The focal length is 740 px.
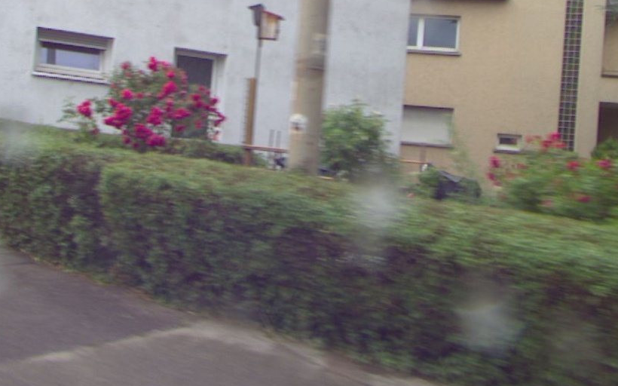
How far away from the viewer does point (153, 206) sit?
18.4 ft

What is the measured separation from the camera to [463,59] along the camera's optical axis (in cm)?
2509

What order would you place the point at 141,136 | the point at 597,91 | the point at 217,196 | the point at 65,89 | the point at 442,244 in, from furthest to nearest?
the point at 597,91 > the point at 65,89 > the point at 141,136 > the point at 217,196 > the point at 442,244

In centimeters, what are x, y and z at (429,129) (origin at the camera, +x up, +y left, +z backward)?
(210, -402, -2543)

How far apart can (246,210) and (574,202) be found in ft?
8.19

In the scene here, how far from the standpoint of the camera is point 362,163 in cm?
658

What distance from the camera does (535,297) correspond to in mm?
4255

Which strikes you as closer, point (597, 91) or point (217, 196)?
point (217, 196)

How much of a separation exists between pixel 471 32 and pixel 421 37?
5.32ft

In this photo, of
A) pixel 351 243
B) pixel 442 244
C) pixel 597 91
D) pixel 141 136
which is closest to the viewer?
pixel 442 244

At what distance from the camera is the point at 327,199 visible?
5.21 m

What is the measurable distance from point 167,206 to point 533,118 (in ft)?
69.6

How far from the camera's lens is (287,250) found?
16.9 ft

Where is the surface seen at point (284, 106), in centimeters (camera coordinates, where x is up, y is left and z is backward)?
(140, 43, -1244)

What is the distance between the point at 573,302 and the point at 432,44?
25994mm

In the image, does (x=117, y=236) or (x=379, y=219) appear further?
(x=117, y=236)

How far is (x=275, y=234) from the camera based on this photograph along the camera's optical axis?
5044 mm

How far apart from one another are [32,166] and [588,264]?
465 centimetres

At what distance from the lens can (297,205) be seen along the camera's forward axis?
499 centimetres

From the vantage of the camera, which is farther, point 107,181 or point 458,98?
point 458,98

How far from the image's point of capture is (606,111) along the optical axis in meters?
26.4

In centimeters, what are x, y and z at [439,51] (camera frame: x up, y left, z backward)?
(460, -436, -2535)

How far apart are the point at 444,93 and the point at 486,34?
7.67ft
